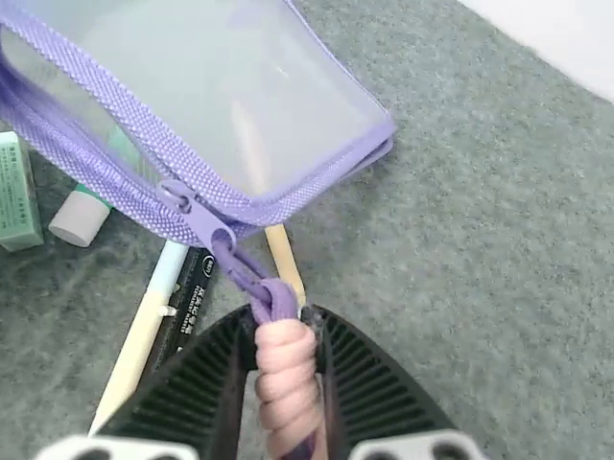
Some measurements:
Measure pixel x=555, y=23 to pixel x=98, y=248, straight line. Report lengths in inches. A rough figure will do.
approx. 16 in
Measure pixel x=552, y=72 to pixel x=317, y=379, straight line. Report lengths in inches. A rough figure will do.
approx. 16 in
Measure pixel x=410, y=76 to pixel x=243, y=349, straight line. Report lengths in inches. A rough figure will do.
approx. 11 in
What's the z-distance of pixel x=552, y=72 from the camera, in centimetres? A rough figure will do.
approx. 40 cm
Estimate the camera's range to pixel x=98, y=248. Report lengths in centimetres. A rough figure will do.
approx. 22 cm
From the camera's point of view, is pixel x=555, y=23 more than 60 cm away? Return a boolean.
false
